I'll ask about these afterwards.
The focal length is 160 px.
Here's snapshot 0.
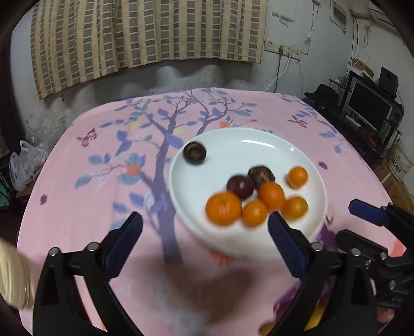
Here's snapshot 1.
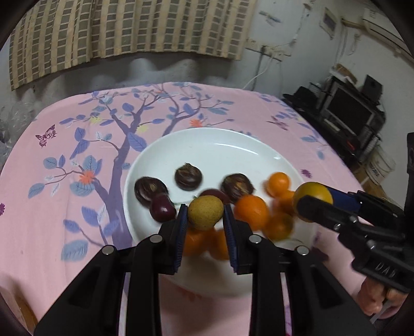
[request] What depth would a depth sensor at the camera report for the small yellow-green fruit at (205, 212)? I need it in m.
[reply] 0.110 m
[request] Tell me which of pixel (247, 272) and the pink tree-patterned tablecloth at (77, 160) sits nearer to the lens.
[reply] pixel (247, 272)
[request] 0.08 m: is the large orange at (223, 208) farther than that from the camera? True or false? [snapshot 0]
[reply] true
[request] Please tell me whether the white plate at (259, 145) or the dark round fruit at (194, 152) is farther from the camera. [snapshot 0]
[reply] the white plate
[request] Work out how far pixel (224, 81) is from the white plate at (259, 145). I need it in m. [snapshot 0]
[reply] 0.791 m
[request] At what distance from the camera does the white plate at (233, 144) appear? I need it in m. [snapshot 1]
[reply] 0.276 m
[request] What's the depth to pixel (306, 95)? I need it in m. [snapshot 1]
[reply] 0.888 m
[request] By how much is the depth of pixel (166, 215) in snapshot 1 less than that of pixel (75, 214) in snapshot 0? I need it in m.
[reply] 0.044 m
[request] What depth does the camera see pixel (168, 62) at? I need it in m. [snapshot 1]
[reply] 0.725 m
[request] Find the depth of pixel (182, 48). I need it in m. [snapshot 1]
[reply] 0.657 m
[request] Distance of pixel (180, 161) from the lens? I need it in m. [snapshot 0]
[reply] 0.251 m
